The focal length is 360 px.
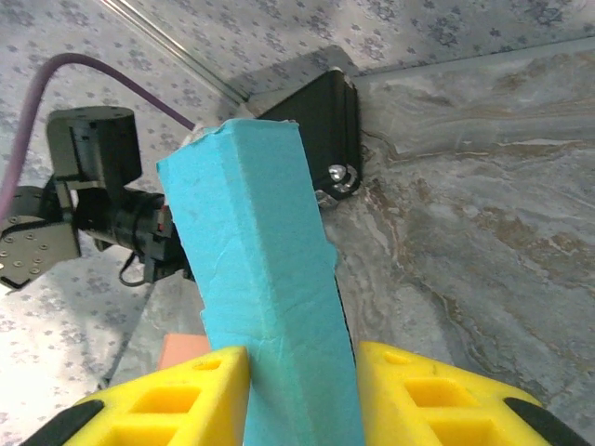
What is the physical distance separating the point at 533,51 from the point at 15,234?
0.545 meters

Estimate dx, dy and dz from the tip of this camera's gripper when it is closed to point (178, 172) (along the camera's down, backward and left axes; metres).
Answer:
(-0.049, 0.000, 0.032)

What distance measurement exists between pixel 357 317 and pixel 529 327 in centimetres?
17.7

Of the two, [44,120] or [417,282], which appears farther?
[44,120]

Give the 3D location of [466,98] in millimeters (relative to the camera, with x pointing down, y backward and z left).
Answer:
(-155, -444, -206)

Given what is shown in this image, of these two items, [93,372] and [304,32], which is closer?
[304,32]

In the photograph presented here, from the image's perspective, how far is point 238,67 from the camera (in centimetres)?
78.1

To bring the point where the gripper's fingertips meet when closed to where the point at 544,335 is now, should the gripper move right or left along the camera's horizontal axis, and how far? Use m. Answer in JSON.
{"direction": "right", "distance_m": 0.205}

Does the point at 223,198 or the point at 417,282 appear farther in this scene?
the point at 417,282

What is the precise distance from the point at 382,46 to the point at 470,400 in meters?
0.563

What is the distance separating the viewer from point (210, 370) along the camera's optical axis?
0.077 m

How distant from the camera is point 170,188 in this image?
97 millimetres

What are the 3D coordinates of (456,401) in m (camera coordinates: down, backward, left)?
(0.034, -0.069, -0.030)

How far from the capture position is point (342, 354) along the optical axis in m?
0.101

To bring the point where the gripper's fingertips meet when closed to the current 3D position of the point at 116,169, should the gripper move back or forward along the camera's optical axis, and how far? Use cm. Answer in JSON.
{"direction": "forward", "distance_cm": 21.5}

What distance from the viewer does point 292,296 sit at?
0.091 meters

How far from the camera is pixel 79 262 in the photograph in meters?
0.738

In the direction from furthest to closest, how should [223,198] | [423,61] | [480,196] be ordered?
1. [423,61]
2. [480,196]
3. [223,198]

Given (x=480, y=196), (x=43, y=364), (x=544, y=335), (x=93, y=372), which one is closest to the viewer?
(x=544, y=335)

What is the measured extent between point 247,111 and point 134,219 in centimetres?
58.6

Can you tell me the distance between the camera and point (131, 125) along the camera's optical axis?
308 millimetres

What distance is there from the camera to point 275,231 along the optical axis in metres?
0.089

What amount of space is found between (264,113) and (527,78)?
15.36 inches

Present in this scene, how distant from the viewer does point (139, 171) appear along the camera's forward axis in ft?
1.076

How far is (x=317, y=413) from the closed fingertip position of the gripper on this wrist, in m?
0.015

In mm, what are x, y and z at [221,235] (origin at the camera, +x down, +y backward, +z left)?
(3, -89, 19)

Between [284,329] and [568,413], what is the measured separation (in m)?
0.303
